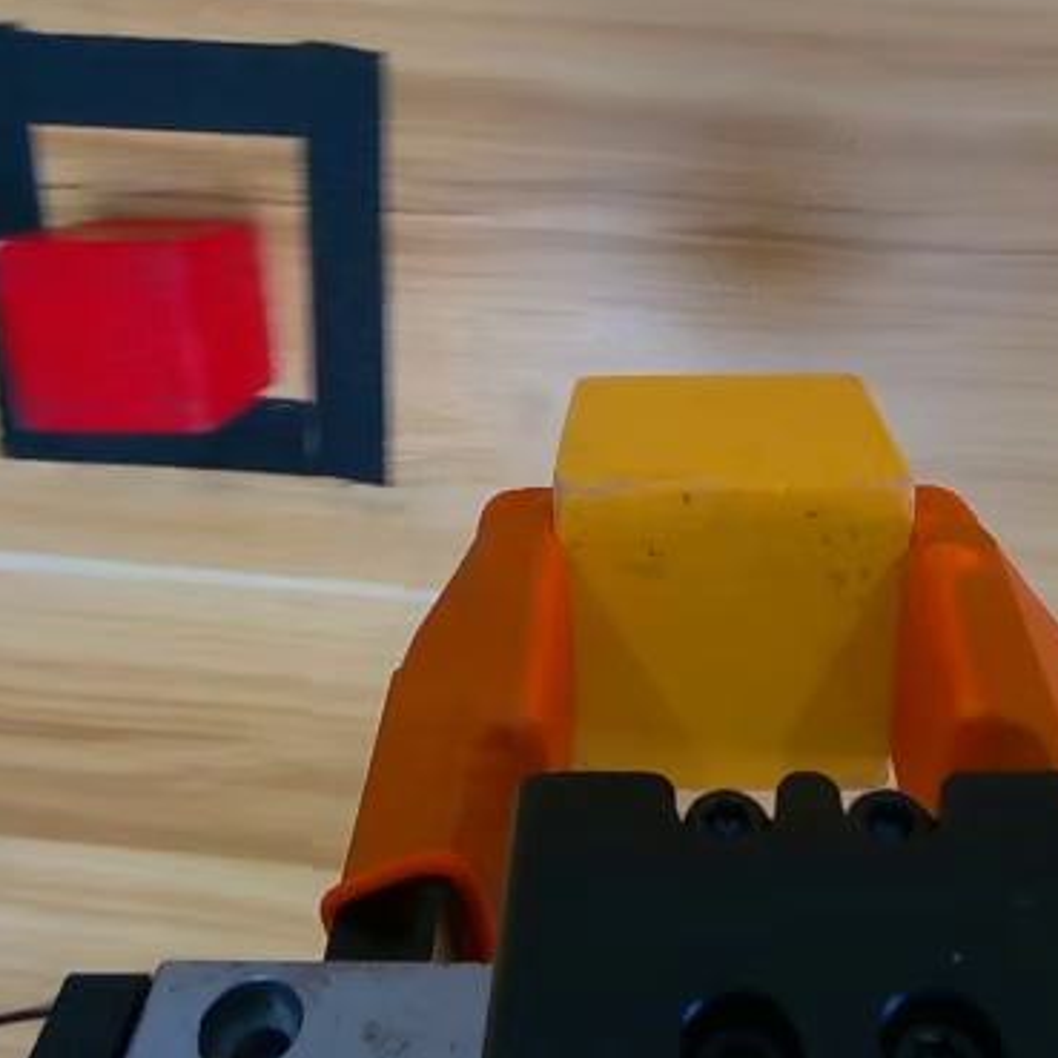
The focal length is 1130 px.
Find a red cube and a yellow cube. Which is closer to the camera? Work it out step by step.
Red cube: at (136, 328), depth: about 22.7 cm
Yellow cube: at (732, 511), depth: about 12.6 cm
Depths: 12.6 < 22.7
Answer: yellow cube
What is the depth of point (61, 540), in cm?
29.2
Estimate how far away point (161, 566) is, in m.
0.292
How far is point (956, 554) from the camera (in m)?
0.124
